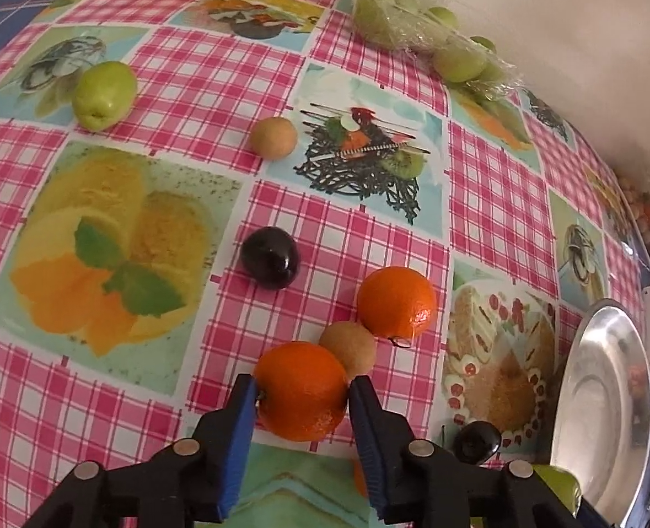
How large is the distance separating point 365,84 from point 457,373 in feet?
0.688

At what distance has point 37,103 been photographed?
0.481 feet

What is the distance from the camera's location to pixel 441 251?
0.646 feet

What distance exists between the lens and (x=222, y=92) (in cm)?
18.9

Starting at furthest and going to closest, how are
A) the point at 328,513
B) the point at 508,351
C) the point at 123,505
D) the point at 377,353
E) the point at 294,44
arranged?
the point at 294,44, the point at 508,351, the point at 377,353, the point at 328,513, the point at 123,505

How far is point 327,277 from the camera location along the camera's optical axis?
6.61 inches

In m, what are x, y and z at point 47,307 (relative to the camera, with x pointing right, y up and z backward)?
(-0.128, -0.017, -0.117)

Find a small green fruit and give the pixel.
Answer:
(103,94)

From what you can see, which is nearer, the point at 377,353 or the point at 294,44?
the point at 377,353

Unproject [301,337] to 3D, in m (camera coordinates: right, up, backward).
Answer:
(-0.011, -0.034, -0.153)

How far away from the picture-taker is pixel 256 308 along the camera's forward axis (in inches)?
5.94

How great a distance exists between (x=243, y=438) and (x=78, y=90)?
0.186 metres

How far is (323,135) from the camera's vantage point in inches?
7.89

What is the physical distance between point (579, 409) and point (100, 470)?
309mm

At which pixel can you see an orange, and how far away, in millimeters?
[300, 392], 113 millimeters

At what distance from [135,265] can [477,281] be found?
0.194 metres

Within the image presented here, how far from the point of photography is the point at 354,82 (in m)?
0.228

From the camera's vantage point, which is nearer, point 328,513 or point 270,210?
point 328,513

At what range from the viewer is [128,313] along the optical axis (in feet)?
0.429
